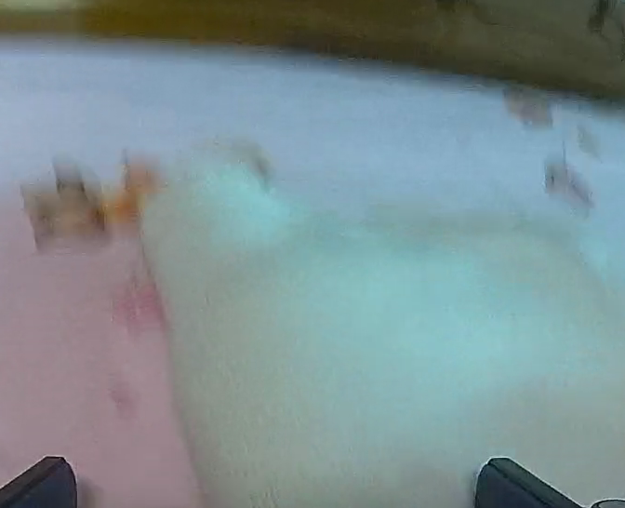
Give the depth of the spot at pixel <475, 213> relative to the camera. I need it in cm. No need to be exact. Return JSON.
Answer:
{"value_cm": 28}
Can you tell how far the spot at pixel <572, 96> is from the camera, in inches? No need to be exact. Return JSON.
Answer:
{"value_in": 30}
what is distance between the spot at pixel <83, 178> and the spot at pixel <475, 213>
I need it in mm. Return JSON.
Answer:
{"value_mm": 153}
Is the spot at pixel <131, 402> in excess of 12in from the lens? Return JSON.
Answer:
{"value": false}
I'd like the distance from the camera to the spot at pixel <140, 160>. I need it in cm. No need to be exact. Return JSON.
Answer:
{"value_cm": 25}
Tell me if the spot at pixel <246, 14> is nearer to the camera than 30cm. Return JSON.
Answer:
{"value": false}
